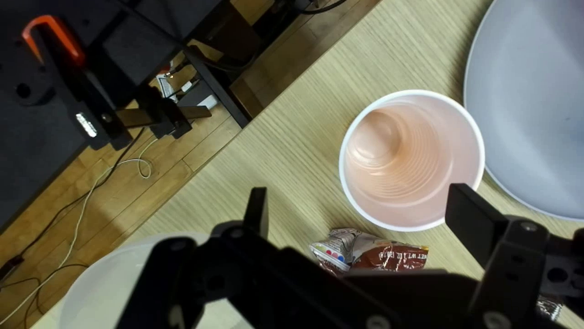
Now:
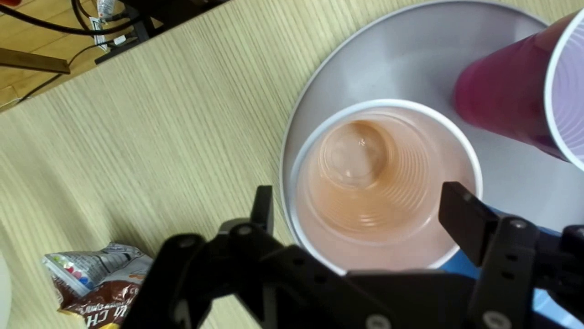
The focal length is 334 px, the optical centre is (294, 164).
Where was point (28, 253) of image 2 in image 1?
hidden
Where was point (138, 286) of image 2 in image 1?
[393, 248]
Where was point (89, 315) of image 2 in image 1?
hidden
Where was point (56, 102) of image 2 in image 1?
[262, 128]
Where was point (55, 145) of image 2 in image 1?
[268, 163]
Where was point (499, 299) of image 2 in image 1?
on the gripper
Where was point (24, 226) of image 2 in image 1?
hidden
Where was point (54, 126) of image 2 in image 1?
[264, 149]
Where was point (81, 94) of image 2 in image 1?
[281, 116]
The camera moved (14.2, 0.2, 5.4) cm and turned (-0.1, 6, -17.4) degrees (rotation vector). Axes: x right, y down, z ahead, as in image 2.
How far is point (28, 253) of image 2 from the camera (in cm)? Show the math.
Match in image 1: hidden, so can't triangulate
Depth by eye ≈ 30.3 cm
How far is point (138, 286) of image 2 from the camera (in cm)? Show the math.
Match in image 1: (393, 248)
Lens distortion: small
Without the rotation = (393, 248) rotated by (0.1, -6, 17.4) degrees = (328, 266)
Disparity in x = 328 - 138 = 190 px
Pixels from centre = 328 - 294 = 34 px
Depth = (focal length × move right - pixels from centre × move ahead) / disparity = (334 × 14.2 - 34 × 5.4) / 190 = (4742.8 - 183.6) / 190 = 4559.2 / 190 = 24.0 cm
